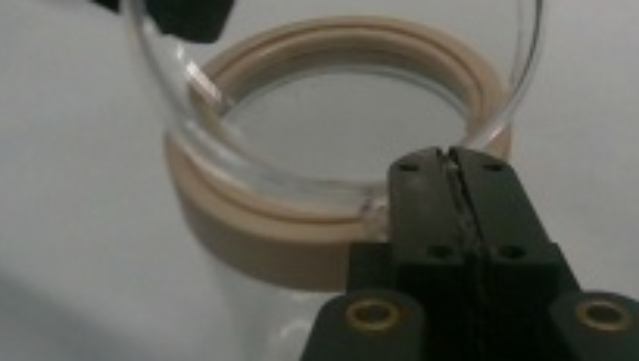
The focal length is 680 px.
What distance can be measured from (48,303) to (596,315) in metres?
0.213

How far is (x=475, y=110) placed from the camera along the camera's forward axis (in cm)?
16.0

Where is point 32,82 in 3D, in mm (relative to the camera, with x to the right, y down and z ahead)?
(-135, -47, 337)

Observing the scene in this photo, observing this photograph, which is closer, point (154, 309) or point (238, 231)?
point (238, 231)

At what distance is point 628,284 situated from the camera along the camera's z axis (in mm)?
221

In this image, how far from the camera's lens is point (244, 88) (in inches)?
6.80

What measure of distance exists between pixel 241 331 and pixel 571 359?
172mm

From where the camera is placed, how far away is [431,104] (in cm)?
17.4

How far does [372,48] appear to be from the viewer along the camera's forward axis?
17.7cm

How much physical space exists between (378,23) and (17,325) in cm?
15.9

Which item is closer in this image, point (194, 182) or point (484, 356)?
point (484, 356)

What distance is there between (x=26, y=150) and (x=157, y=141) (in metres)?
0.056

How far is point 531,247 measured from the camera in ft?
0.268

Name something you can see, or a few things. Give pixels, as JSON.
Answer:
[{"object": "pale beige ring", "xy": [335, 157]}]

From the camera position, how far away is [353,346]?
0.224 feet

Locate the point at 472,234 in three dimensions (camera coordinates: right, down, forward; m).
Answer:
(0.020, 0.007, 0.087)

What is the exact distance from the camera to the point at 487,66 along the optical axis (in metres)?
0.164

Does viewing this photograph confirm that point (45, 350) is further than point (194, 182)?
Yes
